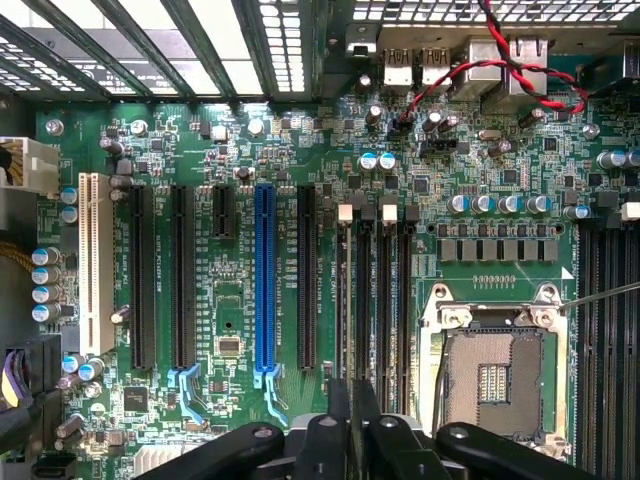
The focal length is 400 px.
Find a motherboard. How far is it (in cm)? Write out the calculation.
Pixel: (247, 254)
Edge pixels: (39, 293), (578, 276)
Apparent span = sqrt((578 - 39)^2 + (293 - 276)^2) = 539 px
Actual span ≈ 27.0 cm
Distance = focal length * actual span / apparent span = 400 * 27.0 / 539 = 20.0 cm
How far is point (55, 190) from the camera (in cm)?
19.2
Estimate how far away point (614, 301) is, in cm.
20.1
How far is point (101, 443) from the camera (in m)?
0.199
